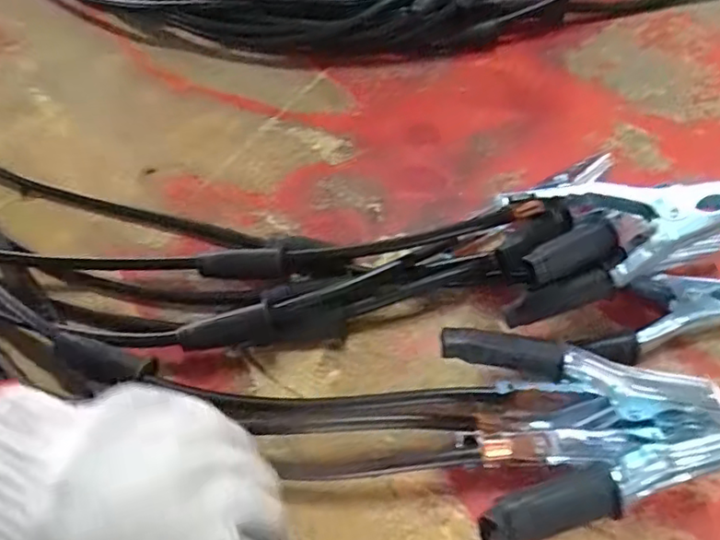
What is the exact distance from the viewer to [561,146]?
454mm

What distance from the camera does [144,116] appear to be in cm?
51.6

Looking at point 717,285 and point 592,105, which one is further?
point 592,105

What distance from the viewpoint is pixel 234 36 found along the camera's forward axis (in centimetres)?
55.2

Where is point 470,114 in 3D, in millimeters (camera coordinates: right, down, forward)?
(92, -129, 485)

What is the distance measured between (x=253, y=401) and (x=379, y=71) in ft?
1.062

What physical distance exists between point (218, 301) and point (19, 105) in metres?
0.320

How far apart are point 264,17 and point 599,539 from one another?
19.21 inches

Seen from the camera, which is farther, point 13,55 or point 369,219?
point 13,55

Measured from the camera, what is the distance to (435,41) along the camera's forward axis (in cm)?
52.5

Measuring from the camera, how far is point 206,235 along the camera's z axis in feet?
1.432

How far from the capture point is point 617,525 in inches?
11.94

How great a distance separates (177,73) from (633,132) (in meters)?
0.403

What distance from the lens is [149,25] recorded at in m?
0.581

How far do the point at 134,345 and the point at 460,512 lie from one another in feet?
0.720

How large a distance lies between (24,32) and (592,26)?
0.564 meters

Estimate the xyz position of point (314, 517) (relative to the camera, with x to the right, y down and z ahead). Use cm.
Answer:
(-2.5, 13.6, 32.3)

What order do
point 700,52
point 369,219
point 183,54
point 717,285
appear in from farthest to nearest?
point 183,54
point 700,52
point 369,219
point 717,285

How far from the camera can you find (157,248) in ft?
1.433

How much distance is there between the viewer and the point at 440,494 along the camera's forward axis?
1.056 ft

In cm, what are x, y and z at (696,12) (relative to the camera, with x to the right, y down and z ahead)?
(31.3, -23.9, 53.2)

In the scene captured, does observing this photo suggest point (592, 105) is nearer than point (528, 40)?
Yes

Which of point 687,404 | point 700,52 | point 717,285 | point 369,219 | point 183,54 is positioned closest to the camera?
point 687,404
